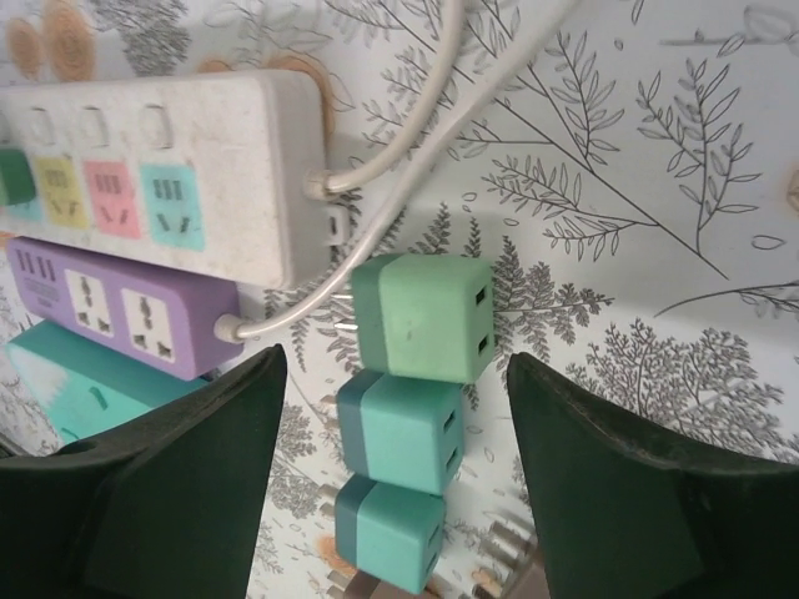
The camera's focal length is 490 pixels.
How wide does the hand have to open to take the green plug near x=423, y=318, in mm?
Around 49 millimetres
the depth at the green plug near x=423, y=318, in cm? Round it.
Around 16 centimetres
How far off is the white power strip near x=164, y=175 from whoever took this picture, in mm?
Around 198 millimetres
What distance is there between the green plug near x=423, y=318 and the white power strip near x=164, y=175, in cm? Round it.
Around 12 centimetres
